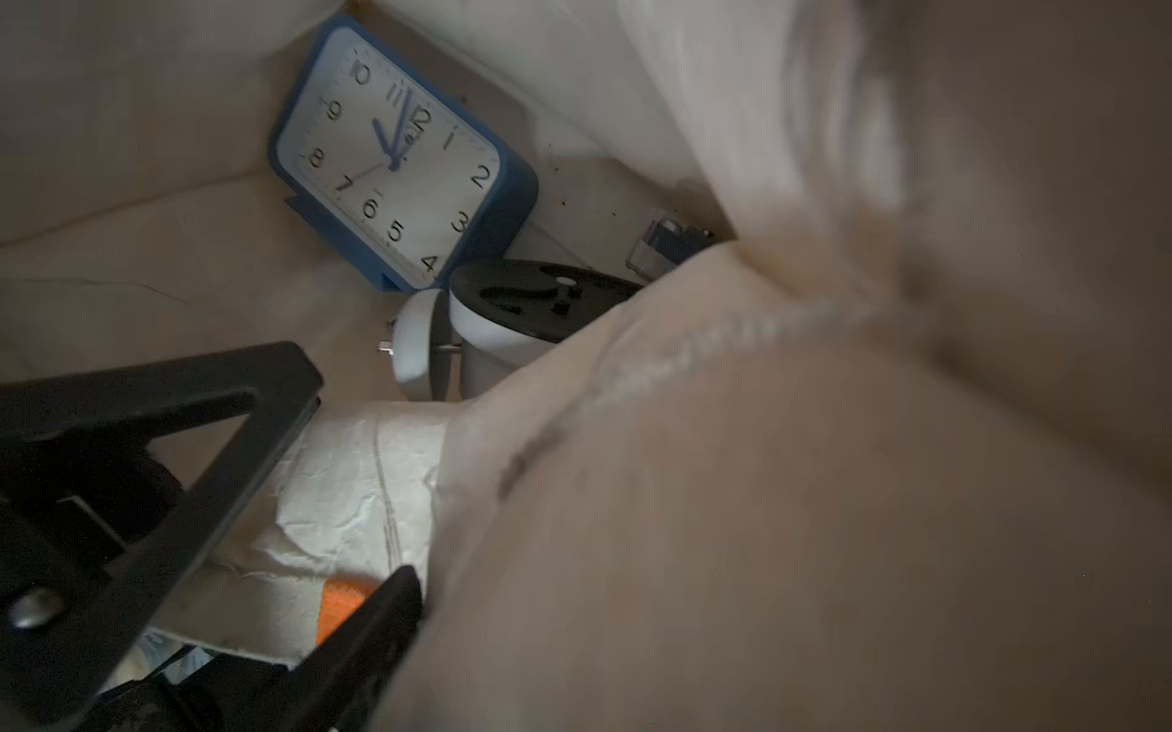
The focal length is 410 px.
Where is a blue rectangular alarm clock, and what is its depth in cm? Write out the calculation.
Pixel: (406, 164)
Endpoints: (329, 243), (447, 96)
Size in the image = √((447 − 329)² + (243 − 96)²) = 189 px
Physical size ≈ 10.9 cm
Distance = focal length × physical size / size in the image = 410 × 10.9 / 189 = 23.6 cm
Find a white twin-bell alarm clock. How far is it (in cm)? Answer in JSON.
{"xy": [495, 343], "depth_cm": 14.6}
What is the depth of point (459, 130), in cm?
23.2
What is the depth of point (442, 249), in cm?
24.3
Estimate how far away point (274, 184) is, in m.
0.254
